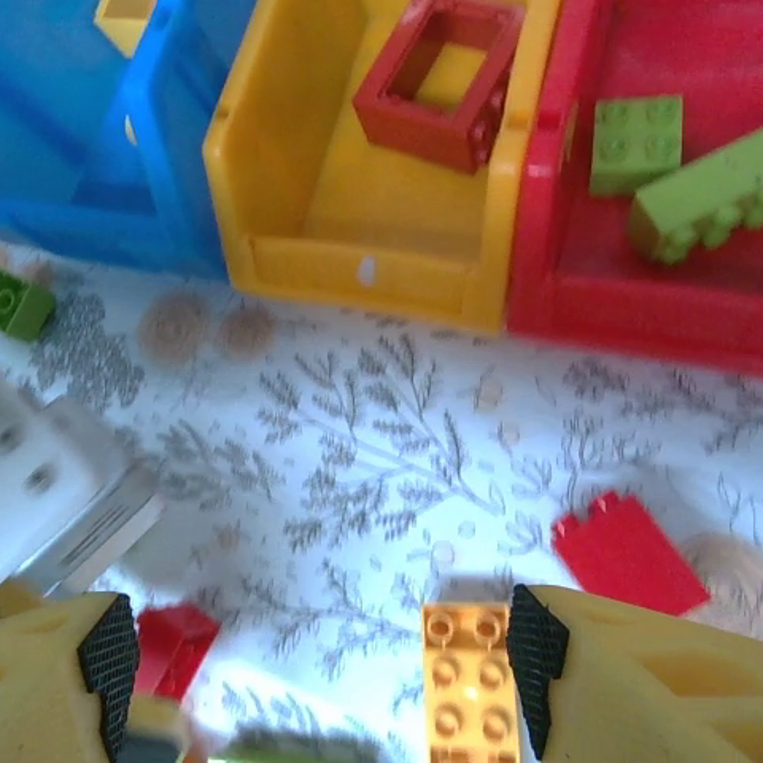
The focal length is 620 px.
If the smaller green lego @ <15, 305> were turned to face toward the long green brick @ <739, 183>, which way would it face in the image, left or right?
right
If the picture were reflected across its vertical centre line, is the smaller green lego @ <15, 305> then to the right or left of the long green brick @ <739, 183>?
right
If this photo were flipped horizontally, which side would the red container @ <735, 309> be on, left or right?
left
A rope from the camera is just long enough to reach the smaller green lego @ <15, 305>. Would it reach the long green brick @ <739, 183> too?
yes
